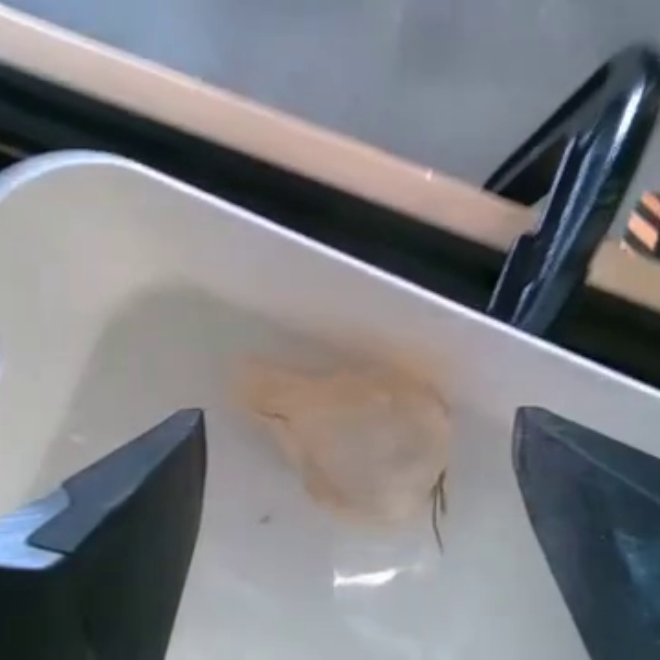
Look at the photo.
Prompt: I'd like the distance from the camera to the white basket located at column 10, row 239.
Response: about 11.2 centimeters

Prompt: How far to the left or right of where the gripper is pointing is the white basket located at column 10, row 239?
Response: left by 6.9 centimeters

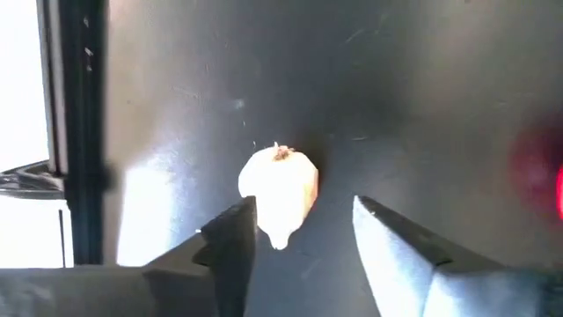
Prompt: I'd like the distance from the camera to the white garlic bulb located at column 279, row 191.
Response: about 14.1 centimeters

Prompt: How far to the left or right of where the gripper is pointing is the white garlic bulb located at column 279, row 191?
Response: left by 1.2 centimeters

